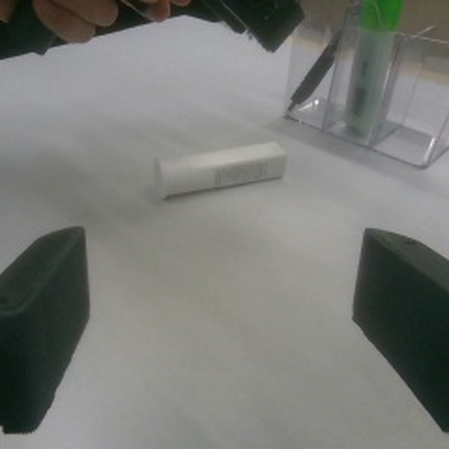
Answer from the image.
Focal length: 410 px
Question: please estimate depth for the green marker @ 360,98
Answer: Estimated at 11.8 inches.

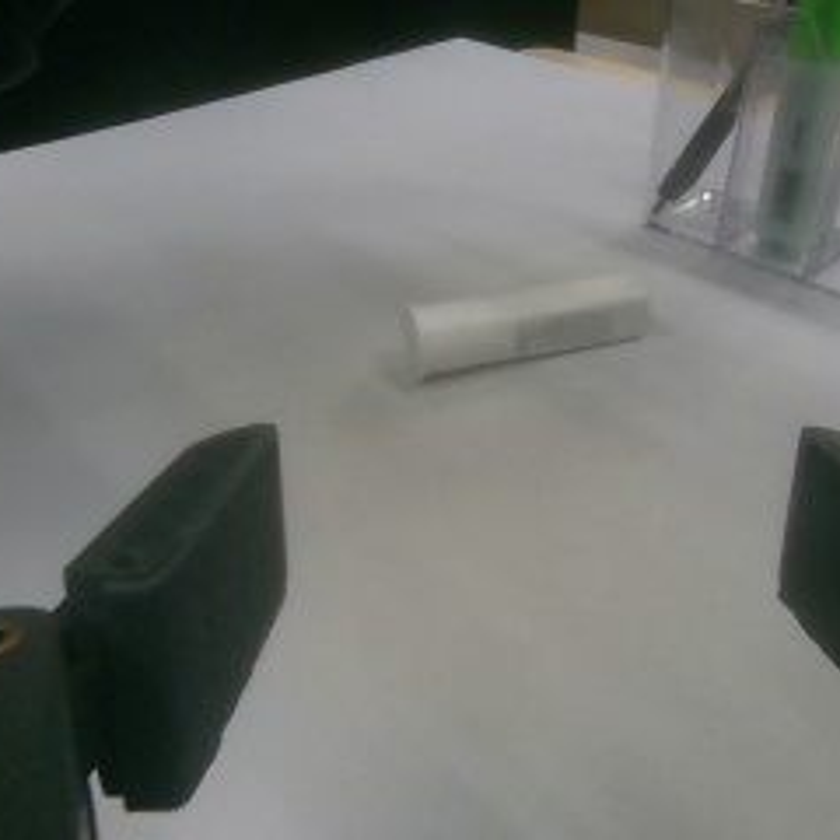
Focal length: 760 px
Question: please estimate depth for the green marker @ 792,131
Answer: Estimated at 11.4 inches.

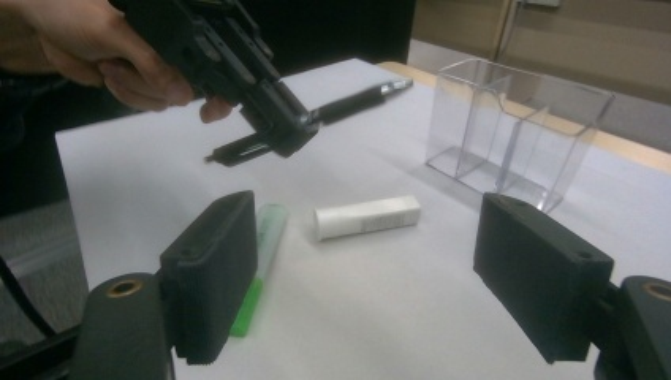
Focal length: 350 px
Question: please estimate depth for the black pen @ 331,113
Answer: Estimated at 8.2 inches.

